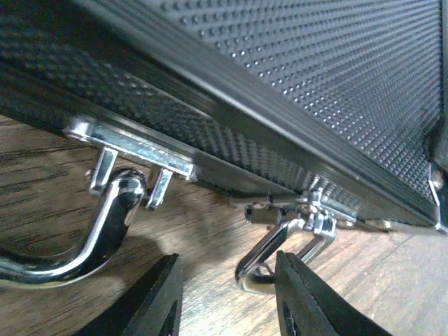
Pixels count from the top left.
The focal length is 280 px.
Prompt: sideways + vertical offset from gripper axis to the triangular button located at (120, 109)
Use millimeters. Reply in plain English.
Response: I can't see the triangular button here.

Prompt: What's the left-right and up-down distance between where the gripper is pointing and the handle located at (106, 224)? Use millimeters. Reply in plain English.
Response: Translate 29 millimetres to the left and 33 millimetres up.

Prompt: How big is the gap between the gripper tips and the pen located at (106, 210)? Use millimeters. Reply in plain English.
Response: I can't answer that: there isn't a pen in the photo.

